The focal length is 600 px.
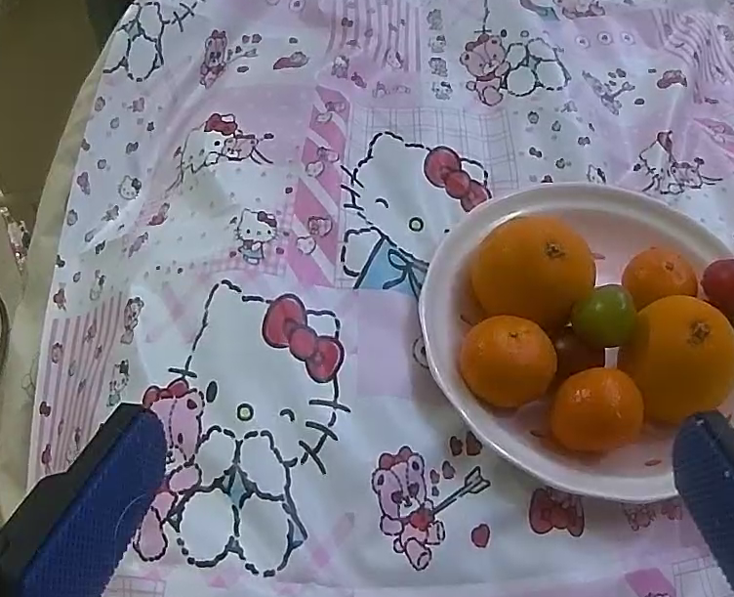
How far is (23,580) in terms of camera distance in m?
0.064

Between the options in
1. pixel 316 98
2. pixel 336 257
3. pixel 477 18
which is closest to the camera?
pixel 336 257

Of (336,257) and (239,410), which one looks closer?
(239,410)

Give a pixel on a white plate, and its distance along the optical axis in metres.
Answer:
(610,474), 0.247 metres

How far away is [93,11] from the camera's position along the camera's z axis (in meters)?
0.441

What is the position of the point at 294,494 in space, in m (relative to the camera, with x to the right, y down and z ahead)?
(-0.031, 0.083, 0.244)

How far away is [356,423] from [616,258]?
0.623 feet

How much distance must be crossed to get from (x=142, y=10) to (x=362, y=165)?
21.1 cm

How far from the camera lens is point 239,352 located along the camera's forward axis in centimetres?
27.5

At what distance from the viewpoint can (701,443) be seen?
94mm

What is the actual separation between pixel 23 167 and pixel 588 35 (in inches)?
32.57

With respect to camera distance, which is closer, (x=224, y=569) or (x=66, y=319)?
(x=224, y=569)

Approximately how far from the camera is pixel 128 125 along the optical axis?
394 millimetres

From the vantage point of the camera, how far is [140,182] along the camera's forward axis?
391 millimetres

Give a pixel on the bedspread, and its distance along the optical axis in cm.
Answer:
(512, 54), 43.6 cm

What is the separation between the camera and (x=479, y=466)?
0.852 feet

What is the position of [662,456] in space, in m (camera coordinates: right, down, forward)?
(0.140, 0.079, 0.258)

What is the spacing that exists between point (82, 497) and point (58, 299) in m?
0.310

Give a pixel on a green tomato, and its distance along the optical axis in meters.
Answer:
[602,315], 0.264 meters

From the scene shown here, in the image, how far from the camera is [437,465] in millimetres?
260
